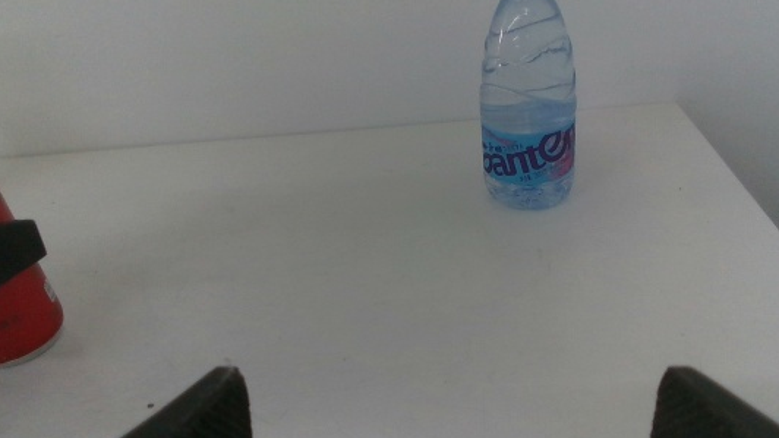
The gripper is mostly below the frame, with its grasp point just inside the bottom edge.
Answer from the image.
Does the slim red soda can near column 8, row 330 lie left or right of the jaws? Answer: left
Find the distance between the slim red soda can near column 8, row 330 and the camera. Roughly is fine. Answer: 36 cm
